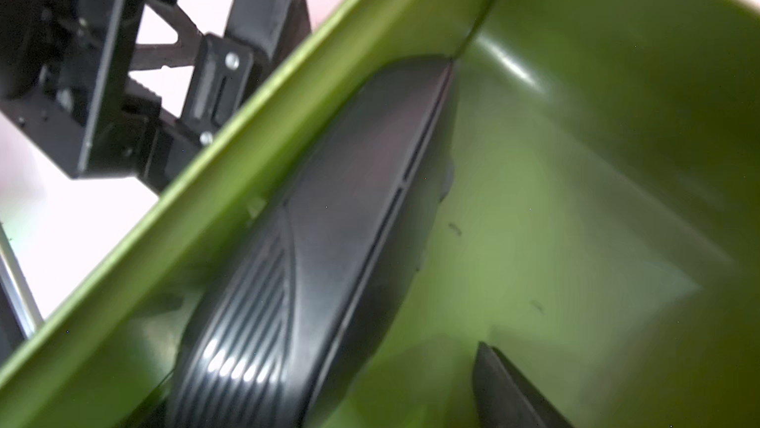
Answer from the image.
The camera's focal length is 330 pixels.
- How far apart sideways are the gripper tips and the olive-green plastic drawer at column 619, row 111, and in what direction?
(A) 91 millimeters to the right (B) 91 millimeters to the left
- (A) 91 millimeters to the right
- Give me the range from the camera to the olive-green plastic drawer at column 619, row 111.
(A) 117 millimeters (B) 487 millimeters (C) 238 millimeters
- (A) 117 millimeters
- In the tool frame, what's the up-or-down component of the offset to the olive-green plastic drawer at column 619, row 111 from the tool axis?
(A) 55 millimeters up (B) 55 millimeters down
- (A) 55 millimeters up
